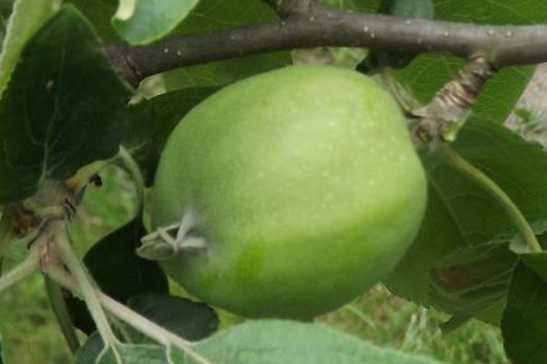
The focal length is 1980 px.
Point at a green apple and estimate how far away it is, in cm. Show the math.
Pixel: (288, 191)
Edge pixels: (165, 259), (408, 135)
Size in pixels = √((408 − 165)² + (259 − 135)²) = 273 px
Actual size ≈ 4.5 cm
Depth = focal length × actual size ÷ size in pixels = 1980 × 4.5 ÷ 273 = 32.6 cm
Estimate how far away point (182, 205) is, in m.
0.34
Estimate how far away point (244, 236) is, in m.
0.33
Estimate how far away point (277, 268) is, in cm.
32.6
